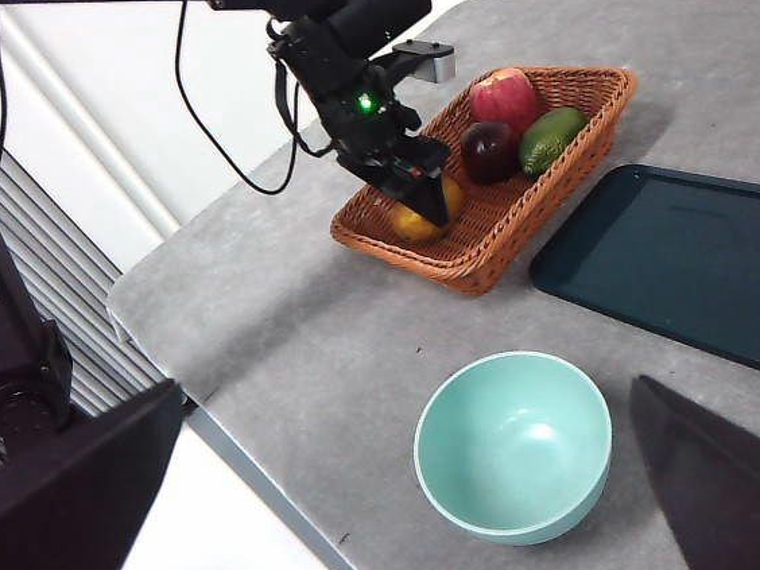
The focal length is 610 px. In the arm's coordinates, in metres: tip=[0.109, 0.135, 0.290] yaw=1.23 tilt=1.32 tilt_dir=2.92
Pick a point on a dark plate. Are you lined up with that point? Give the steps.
Dark plate: at (691, 272)
Spot straight below the gripper: below the picture
Gap right in the picture ≈ 0.118 m
Gap up in the picture ≈ 0.277 m
Picture right, in the arm's axes = (cos(yaw), sin(yaw)) = (cos(1.23), sin(1.23)) = (0.334, 0.942)
Picture up, in the arm's axes = (-sin(yaw), cos(yaw)) = (-0.942, 0.334)
Move = gap right × picture right + gap up × picture up = 0.118 × (0.334, 0.942) + 0.277 × (-0.942, 0.334) = (-0.222, 0.204) m
Target = tip + move = (0.109, 0.135) + (-0.222, 0.204) = (-0.113, 0.339) m
Length of the move = √((-0.222)² + 0.204²) = 0.301 m
Lined up (within 0.02 m)? 0.301 ≥ 0.02, so no
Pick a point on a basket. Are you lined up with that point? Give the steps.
Basket: at (504, 231)
Spot straight below the gripper: below the picture
Gap right in the picture ≈ -0.003 m
Gap up in the picture ≈ 0.319 m
Picture right, in the arm's axes = (cos(yaw), sin(yaw)) = (cos(1.23), sin(1.23)) = (0.334, 0.942)
Picture up, in the arm's axes = (-sin(yaw), cos(yaw)) = (-0.942, 0.334)
Move = gap right × picture right + gap up × picture up = -0.003 × (0.334, 0.942) + 0.319 × (-0.942, 0.334) = (-0.301, 0.104) m
Target = tip + move = (0.109, 0.135) + (-0.301, 0.104) = (-0.192, 0.239) m
Length of the move = √((-0.301)² + 0.104²) = 0.318 m
Lined up (within 0.02 m)? 0.318 ≥ 0.02, so no
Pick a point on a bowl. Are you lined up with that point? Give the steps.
Bowl: at (515, 446)
Spot straight below the gripper: below the picture
Gap right in the picture ≈ -0.035 m
Gap up in the picture ≈ 0.163 m
Picture right, in the arm's axes = (cos(yaw), sin(yaw)) = (cos(1.23), sin(1.23)) = (0.334, 0.942)
Picture up, in the arm's axes = (-sin(yaw), cos(yaw)) = (-0.942, 0.334)
Move = gap right × picture right + gap up × picture up = -0.035 × (0.334, 0.942) + 0.163 × (-0.942, 0.334) = (-0.165, 0.021) m
Target = tip + move = (0.109, 0.135) + (-0.165, 0.021) = (-0.056, 0.156) m
Length of the move = √((-0.165)² + 0.021²) = 0.166 m
Lined up (within 0.02 m)? 0.166 ≥ 0.02, so no
